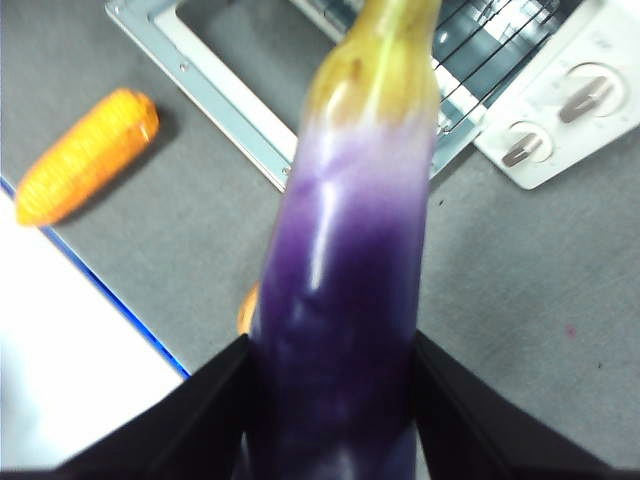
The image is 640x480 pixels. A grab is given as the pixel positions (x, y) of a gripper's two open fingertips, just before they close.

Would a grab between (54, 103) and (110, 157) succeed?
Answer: No

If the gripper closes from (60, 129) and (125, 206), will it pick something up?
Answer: Yes

